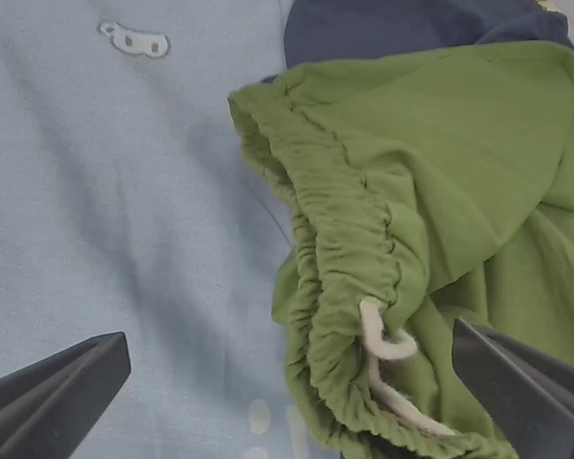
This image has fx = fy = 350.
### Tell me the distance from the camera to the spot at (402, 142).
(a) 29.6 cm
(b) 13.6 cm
b

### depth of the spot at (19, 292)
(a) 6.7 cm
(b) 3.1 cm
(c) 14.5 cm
c

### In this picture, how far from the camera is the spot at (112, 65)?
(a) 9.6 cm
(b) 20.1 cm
b

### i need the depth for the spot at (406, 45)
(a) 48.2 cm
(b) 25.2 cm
b

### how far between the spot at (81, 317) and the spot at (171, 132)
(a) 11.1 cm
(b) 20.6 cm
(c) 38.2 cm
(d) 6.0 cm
a

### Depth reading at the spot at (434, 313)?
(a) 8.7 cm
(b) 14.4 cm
b

